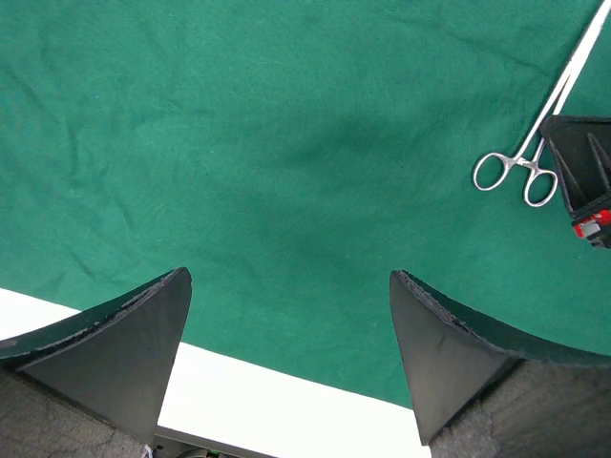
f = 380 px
Input: Is the point at 61,93 in excess of 130 millimeters from the lens?
(A) No (B) Yes
Output: (B)
Input: At what distance from the camera does the point at 74,187 appear?
(A) 178 millimeters (B) 281 millimeters (C) 443 millimeters
Output: (B)
Input: Report the depth value at the point at 155,81.
(A) 162 millimeters (B) 257 millimeters
Output: (B)
